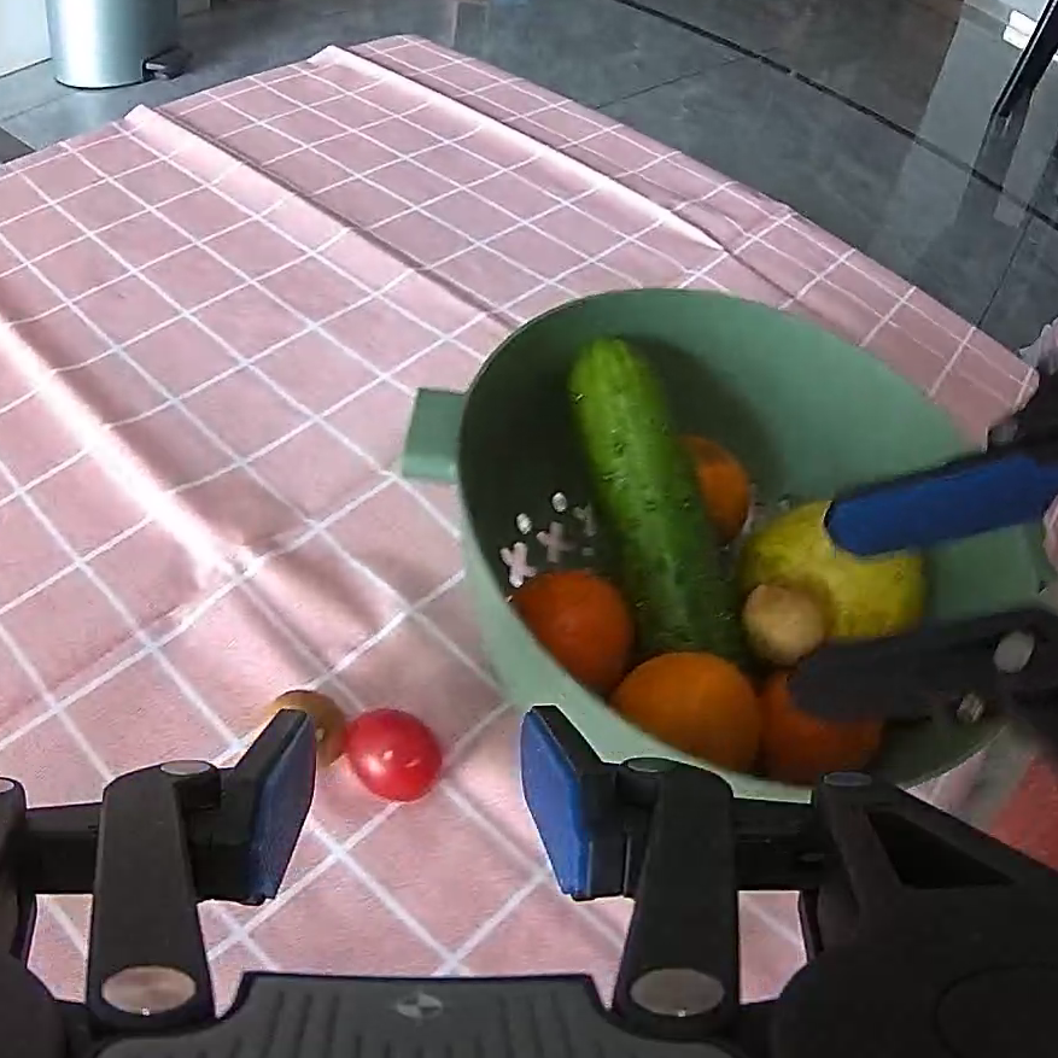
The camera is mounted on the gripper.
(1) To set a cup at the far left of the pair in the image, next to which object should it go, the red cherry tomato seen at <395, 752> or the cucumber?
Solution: the red cherry tomato
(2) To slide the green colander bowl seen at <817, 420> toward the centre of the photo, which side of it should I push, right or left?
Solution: right
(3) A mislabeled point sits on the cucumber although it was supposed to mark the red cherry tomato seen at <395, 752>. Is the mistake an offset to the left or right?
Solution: right
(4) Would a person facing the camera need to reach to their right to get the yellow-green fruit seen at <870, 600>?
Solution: no
